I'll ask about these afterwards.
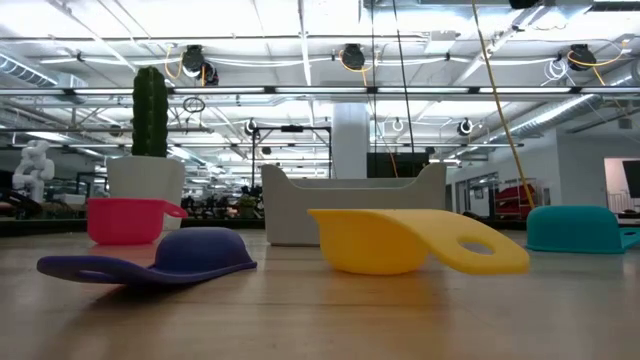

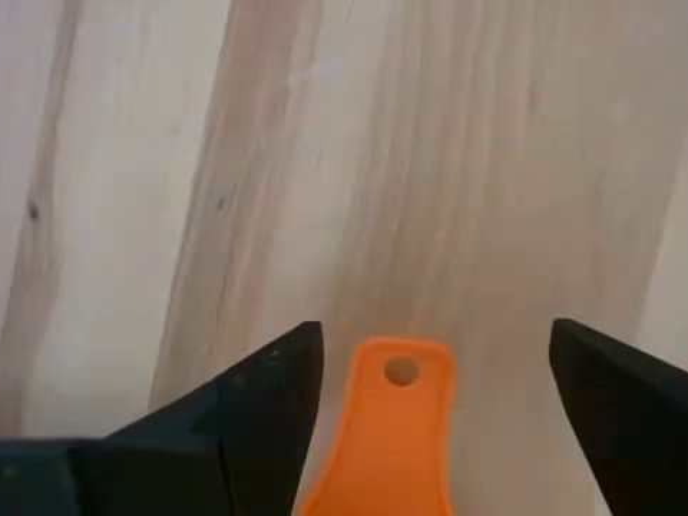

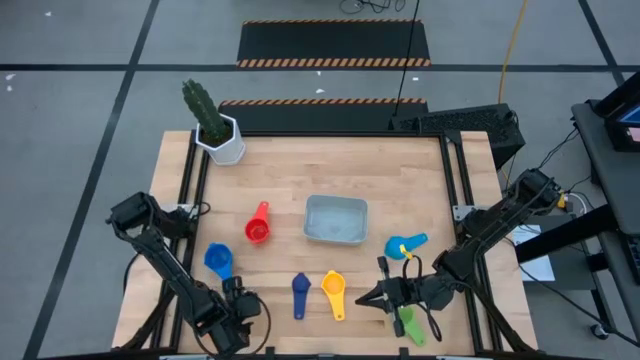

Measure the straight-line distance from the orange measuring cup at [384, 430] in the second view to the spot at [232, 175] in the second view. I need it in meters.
0.085 m
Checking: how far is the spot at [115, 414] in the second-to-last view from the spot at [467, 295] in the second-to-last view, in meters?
0.111 m
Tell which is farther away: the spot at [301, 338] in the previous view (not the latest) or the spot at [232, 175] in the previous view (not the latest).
the spot at [232, 175] in the previous view (not the latest)
